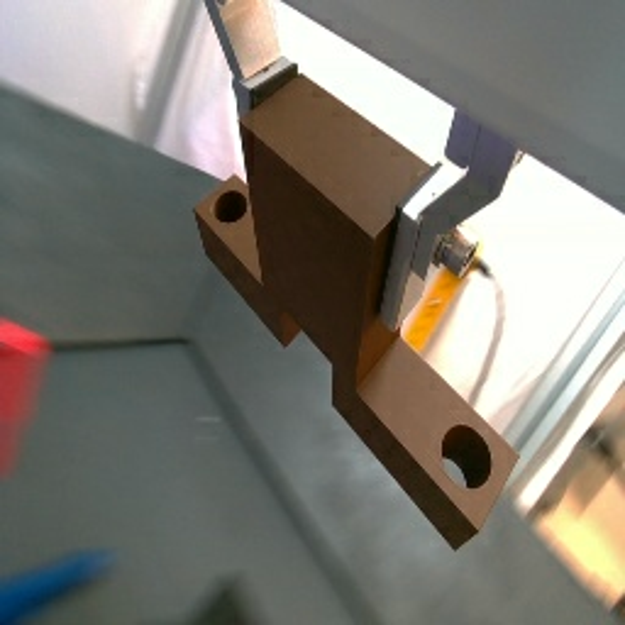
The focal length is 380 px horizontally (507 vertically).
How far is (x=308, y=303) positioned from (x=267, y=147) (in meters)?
0.058

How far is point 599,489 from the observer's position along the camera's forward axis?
2.541 ft

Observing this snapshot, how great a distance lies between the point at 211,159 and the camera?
2.815 feet

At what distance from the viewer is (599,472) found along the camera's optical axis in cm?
76.9

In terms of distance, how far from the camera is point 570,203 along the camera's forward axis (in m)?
0.595

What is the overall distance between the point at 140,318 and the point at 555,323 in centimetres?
61.9

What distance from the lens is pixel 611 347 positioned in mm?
450

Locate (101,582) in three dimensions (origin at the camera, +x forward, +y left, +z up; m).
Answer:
(0.295, 0.159, -0.156)

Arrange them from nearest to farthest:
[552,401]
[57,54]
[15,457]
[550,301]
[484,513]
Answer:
[484,513] → [15,457] → [552,401] → [550,301] → [57,54]

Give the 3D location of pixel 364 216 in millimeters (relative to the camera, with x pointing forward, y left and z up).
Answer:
(128, -20, 25)

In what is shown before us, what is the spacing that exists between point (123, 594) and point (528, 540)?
42.2cm

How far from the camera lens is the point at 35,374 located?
1.269ft

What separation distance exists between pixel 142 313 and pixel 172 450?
16.3 cm

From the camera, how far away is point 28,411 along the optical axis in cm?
35.6

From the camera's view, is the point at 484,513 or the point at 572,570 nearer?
the point at 484,513

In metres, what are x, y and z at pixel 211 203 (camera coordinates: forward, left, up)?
(0.253, 0.062, 0.055)

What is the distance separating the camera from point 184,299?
574 mm

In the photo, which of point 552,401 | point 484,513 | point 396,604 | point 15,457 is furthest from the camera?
point 552,401

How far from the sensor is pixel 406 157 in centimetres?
14.1

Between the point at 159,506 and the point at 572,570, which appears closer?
the point at 159,506

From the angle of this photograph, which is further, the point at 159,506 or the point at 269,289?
the point at 159,506

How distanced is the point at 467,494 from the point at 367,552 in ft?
0.988
